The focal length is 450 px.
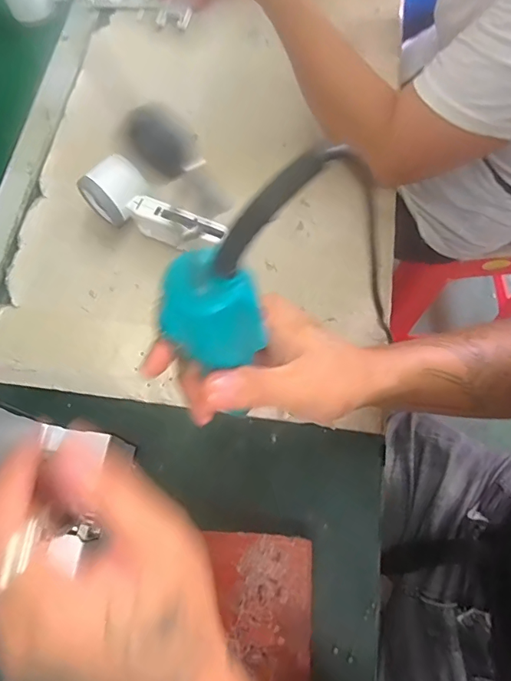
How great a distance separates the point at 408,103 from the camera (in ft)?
1.396

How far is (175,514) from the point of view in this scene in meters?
0.226

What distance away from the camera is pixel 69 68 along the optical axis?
589 millimetres

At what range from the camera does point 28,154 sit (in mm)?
531

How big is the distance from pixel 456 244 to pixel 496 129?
28.9 centimetres

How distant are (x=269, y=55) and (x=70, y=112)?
258 mm

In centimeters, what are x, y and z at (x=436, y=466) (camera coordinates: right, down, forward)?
(21.8, 15.2, 54.4)

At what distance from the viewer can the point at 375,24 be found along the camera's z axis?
1.970ft

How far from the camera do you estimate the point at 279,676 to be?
12.63 inches

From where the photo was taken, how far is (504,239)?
0.671 metres

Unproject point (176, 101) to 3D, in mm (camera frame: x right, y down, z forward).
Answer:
(-97, -295, 559)

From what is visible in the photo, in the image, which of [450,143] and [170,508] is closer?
[170,508]

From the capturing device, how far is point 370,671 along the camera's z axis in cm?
35.0

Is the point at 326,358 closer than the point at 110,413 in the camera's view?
Yes

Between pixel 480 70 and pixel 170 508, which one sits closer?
pixel 170 508

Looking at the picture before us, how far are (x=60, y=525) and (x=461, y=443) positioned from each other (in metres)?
0.490

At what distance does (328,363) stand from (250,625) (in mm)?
210

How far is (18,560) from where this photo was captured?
0.591 ft

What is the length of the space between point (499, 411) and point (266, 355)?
25.5 centimetres

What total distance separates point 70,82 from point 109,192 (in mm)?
244

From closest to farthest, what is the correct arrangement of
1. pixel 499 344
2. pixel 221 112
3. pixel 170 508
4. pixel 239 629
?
1. pixel 170 508
2. pixel 239 629
3. pixel 499 344
4. pixel 221 112

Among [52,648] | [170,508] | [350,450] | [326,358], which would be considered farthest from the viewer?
[350,450]

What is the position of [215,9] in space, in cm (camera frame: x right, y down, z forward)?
(-5.3, -44.3, 60.5)
